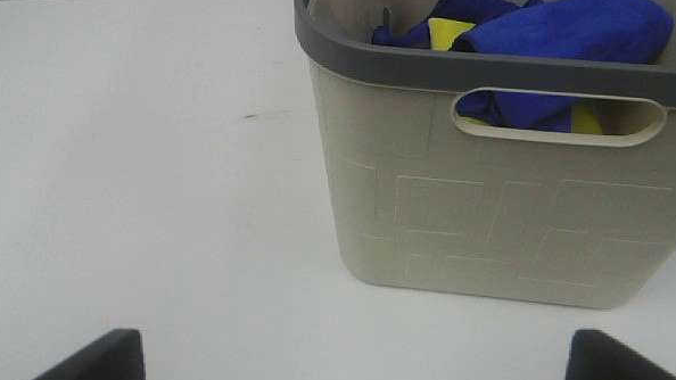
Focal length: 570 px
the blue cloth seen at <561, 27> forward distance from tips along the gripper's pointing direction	33 centimetres
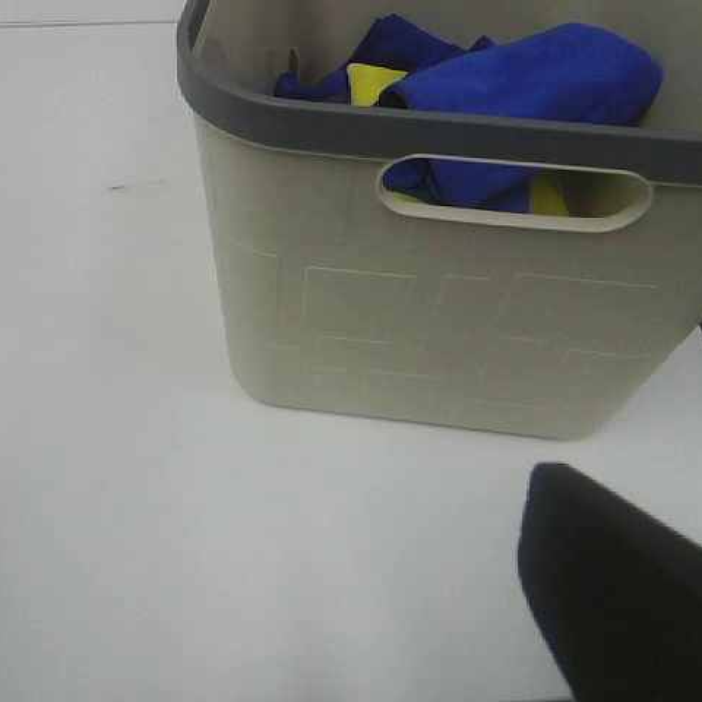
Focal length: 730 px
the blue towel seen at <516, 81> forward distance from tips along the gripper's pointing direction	33 centimetres
